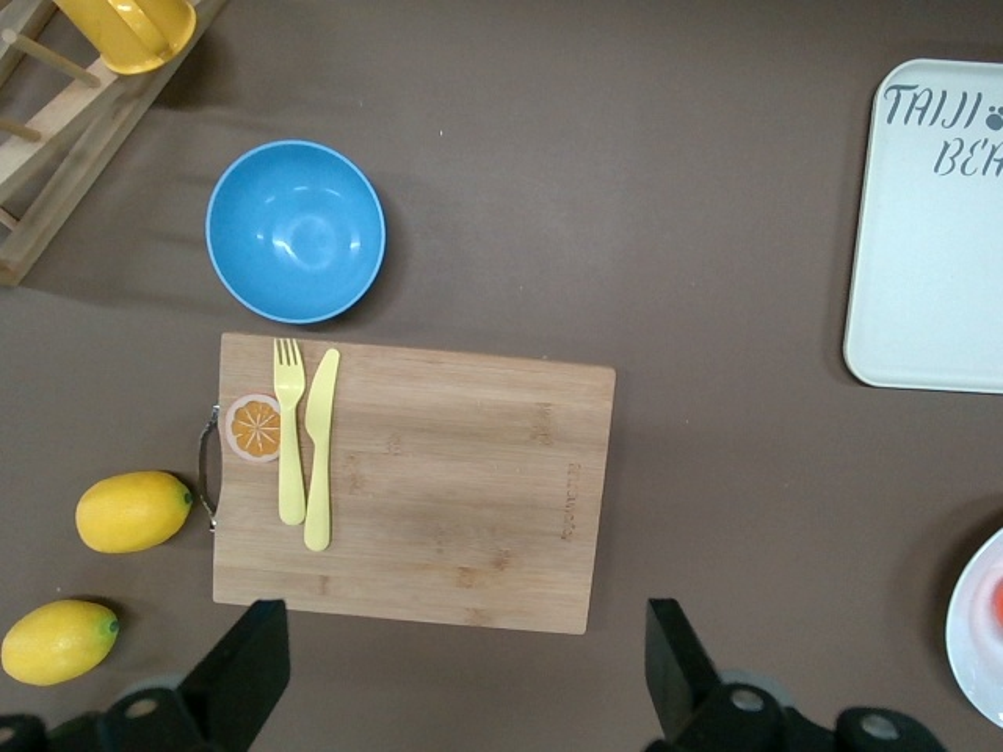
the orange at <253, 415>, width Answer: approximately 4.6 cm
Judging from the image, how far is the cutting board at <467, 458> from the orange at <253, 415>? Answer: approximately 18.1 cm
